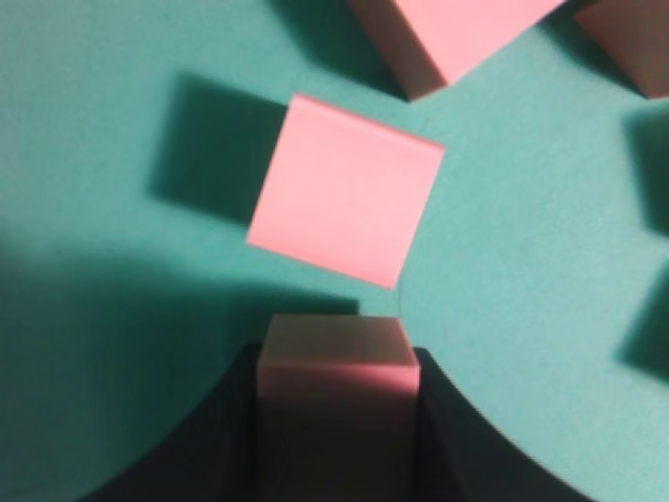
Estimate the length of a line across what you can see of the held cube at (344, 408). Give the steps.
Physical span ≈ 2.9 cm
Edges: (256, 407), (416, 410)
Apparent span = √((416 − 256)² + (410 − 407)²) = 160 px
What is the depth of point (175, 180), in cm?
12.5
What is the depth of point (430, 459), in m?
0.087
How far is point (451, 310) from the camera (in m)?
0.139
